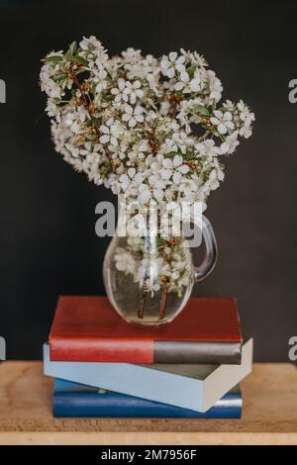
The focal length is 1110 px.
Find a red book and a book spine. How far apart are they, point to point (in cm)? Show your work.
Red book: at (145, 343), depth: about 124.9 cm
Book spine: at (145, 350), depth: about 125.0 cm
Difference in the image plane: about 0.8 cm
Depth difference = 125.0 - 124.9 = 0.1 cm
Straight-line distance = sqrt(difference in the image plane^2 + depth difference^2) = sqrt(0.8^2 + 0.1^2) = 0.8 cm
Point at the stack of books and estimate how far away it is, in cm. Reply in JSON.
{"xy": [147, 362], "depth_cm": 125.3}
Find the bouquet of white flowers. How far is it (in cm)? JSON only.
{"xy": [144, 151], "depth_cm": 120.9}
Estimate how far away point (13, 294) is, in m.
1.52
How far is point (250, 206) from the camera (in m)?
1.50
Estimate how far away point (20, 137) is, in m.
1.48
